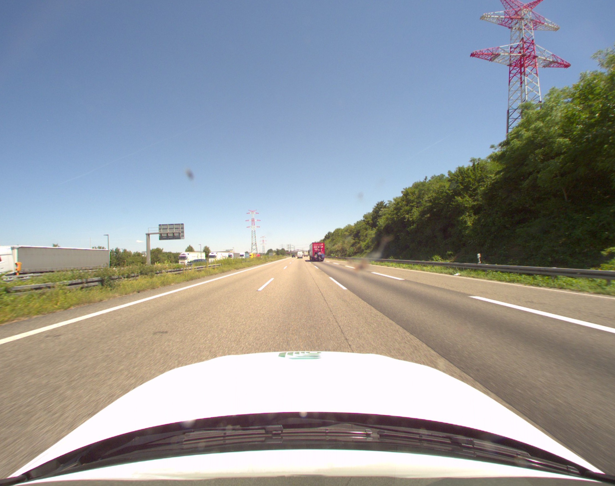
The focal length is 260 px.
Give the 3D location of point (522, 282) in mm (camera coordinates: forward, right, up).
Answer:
(12146, 9562, -1783)

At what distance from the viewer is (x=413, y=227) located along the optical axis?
113 ft

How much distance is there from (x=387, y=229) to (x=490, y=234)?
23.0 m

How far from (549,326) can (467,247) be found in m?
21.0

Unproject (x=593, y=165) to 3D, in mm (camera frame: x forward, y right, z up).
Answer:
(14547, 14856, 3950)

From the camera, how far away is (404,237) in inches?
1489

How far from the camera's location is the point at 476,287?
36.5 ft

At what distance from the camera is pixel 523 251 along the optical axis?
59.1 feet

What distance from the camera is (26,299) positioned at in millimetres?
7057

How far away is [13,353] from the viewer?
4.03m

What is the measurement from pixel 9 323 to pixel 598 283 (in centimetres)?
1783

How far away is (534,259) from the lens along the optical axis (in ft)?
51.1

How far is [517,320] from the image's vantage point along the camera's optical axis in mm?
5768

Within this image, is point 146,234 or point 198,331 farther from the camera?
point 146,234

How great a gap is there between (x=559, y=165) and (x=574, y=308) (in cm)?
1179

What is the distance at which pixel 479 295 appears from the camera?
9.12 meters

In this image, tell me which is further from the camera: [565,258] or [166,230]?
[166,230]

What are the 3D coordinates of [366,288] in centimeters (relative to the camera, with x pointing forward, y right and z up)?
(1122, 245, -193)

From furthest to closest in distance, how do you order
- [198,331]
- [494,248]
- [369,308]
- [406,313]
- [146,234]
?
[146,234] → [494,248] → [369,308] → [406,313] → [198,331]

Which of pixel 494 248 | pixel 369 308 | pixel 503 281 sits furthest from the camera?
pixel 494 248

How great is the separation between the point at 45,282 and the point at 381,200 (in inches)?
2610

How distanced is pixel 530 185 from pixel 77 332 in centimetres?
2407

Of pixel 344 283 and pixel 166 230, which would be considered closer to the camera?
pixel 344 283
